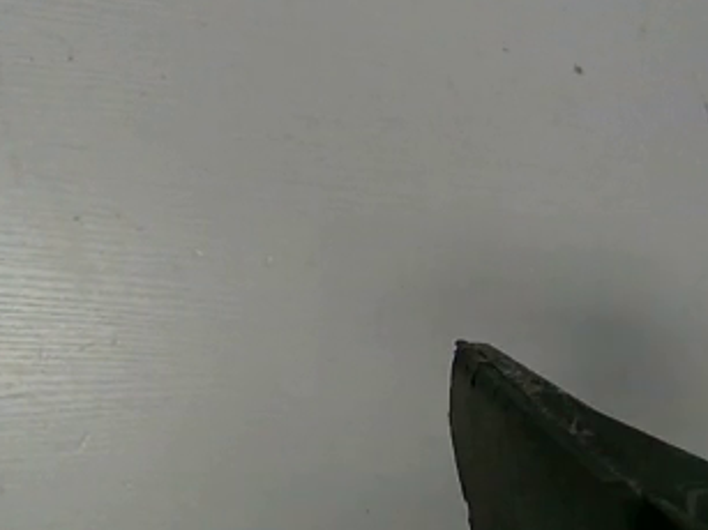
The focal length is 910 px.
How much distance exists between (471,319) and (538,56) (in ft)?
0.564

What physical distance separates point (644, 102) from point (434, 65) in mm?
159

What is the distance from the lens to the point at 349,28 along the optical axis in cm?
47.0

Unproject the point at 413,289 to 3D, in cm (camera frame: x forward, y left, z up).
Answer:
(45.3, -2.8, -1.2)

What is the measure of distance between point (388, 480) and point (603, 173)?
235 mm

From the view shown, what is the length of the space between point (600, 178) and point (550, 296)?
0.088 meters

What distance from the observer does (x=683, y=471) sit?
3.74 inches

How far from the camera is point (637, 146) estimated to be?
1.867 feet

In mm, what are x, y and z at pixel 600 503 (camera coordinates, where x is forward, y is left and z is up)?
(92, -24, -23)

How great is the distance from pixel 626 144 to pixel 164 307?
316 mm

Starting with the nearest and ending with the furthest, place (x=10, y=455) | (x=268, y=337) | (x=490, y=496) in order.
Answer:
(x=490, y=496)
(x=10, y=455)
(x=268, y=337)

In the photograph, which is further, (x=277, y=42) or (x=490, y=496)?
(x=277, y=42)

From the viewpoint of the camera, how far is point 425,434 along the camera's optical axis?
1.430 ft

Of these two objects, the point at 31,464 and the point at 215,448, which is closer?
the point at 31,464

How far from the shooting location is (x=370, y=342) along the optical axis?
1.416 feet

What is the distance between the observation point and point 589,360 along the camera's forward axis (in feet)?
1.656

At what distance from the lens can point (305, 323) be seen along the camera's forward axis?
41.5cm

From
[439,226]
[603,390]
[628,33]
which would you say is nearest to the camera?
[439,226]

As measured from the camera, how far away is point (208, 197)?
0.404 m

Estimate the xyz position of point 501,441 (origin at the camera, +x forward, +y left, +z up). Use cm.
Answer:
(12.4, -1.9, -2.3)

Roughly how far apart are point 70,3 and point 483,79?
23.3cm

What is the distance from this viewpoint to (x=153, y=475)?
0.359 m

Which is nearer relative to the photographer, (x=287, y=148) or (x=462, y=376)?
(x=462, y=376)
